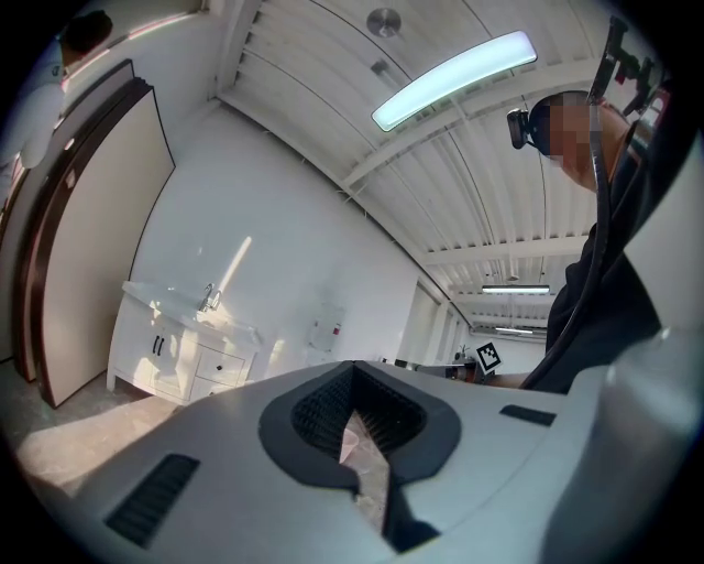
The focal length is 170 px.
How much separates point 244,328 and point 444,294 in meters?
4.173

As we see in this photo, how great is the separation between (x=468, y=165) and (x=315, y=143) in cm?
171.2

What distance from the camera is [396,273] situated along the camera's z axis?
274.9 centimetres

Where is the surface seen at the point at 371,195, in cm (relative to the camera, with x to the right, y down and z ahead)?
(26.6, -119.5, 218.0)

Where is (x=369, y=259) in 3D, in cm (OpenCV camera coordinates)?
(24.1, -30.3, 237.3)

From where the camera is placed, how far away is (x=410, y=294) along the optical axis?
299.6cm

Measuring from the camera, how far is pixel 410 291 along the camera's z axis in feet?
9.842

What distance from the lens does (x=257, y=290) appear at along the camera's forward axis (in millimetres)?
1484

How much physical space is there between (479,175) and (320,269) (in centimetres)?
202.4

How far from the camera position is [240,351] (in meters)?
0.986

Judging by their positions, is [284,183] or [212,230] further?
[284,183]

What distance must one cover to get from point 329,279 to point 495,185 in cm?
215.5

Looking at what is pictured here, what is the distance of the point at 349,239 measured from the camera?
217.2cm

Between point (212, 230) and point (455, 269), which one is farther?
point (455, 269)

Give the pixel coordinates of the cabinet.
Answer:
[177,354]

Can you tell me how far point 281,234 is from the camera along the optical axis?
5.362ft

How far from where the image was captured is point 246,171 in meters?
1.388

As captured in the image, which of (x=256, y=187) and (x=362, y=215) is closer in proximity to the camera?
(x=256, y=187)
